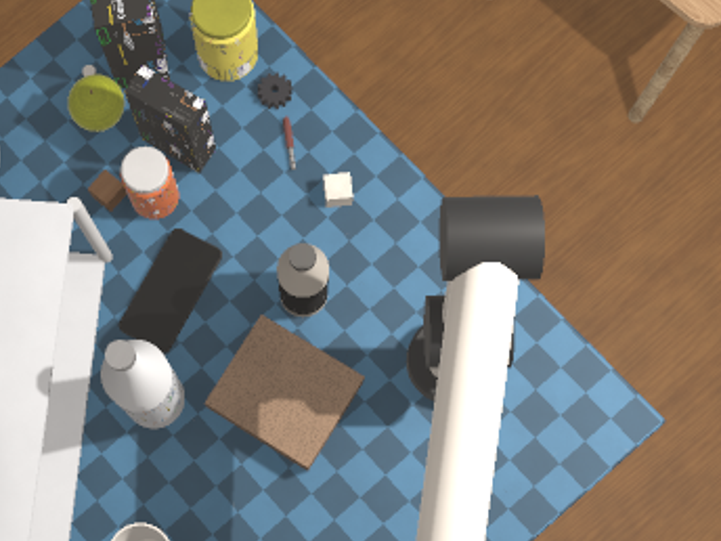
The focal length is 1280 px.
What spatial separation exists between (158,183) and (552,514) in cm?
60.8

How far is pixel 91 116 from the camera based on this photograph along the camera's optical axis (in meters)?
1.60

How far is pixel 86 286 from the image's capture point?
63.07 inches

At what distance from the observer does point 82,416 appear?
1.56 m

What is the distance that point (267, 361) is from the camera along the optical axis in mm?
1553

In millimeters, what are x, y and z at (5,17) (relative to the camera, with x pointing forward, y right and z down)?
(2615, -739, -531)

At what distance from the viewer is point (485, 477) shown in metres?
1.20

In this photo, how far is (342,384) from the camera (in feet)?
5.08

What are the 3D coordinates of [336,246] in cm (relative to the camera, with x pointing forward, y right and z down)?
(163.3, -3.1, -3.0)

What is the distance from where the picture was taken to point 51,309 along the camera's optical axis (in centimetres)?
136.6

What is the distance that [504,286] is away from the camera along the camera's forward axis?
3.961 feet
